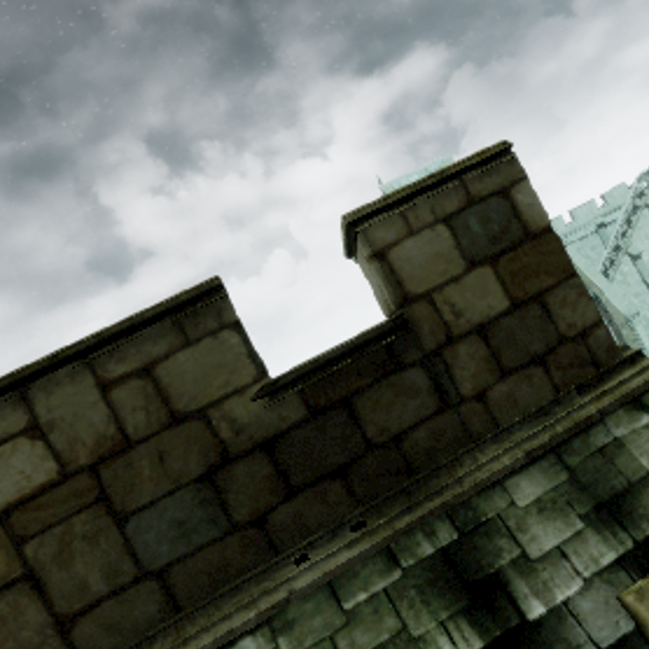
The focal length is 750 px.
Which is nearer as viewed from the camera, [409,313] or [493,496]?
[493,496]

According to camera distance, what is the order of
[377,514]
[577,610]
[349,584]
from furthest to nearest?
[377,514] > [349,584] > [577,610]

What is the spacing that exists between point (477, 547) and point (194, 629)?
6.13 feet

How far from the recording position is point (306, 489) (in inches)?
202

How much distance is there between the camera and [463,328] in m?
5.31

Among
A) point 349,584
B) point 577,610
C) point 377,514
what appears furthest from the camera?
point 377,514

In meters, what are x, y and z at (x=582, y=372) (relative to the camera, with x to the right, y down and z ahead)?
(1.93, 0.36, 5.31)

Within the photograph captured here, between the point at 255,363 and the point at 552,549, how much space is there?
7.67ft

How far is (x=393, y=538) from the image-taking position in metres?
4.90

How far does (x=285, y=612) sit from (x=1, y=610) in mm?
1729

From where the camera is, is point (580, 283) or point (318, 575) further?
point (580, 283)

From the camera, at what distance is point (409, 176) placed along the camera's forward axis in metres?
51.2

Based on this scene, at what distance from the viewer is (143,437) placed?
5157 millimetres

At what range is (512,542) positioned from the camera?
15.3ft

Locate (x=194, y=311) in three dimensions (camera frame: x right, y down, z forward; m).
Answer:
(-0.82, -0.08, 5.28)

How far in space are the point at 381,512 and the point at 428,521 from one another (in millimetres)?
355

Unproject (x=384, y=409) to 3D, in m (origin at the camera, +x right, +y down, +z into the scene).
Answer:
(0.44, 0.61, 5.24)

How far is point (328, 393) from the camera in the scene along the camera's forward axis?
5232 millimetres

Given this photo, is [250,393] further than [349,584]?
Yes

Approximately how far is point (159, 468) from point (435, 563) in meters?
1.90

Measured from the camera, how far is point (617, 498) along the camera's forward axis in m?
4.66

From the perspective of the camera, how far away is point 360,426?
5215 millimetres

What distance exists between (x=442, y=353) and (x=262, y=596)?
201cm
